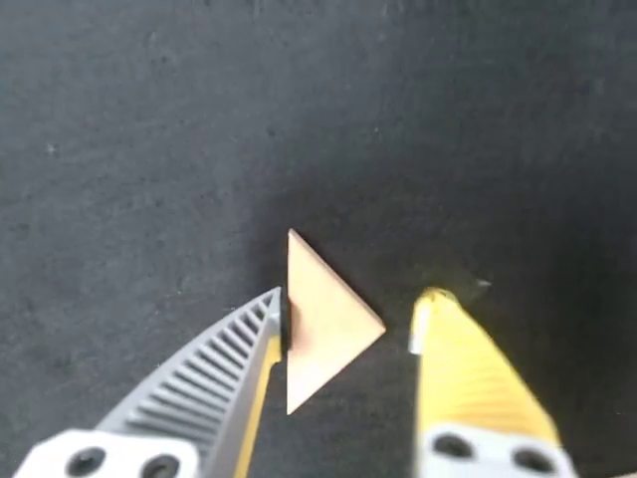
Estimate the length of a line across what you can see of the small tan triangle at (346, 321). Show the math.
Physical size: about 2.3 cm
Edges: (291, 321), (382, 322)
Size in the image = sqrt((382 - 291)^2 + (322 - 321)^2) = 91 px
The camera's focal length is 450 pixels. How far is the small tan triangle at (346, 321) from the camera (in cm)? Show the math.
Depth = focal length * physical size / size in the image = 450 * 2.3 / 91 = 11.4 cm
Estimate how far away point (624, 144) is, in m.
0.097
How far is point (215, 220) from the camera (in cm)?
10.6
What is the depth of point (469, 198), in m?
0.103
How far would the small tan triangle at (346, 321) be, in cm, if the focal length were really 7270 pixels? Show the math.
Depth = focal length * physical size / size in the image = 7270 * 2.3 / 91 = 183.7 cm
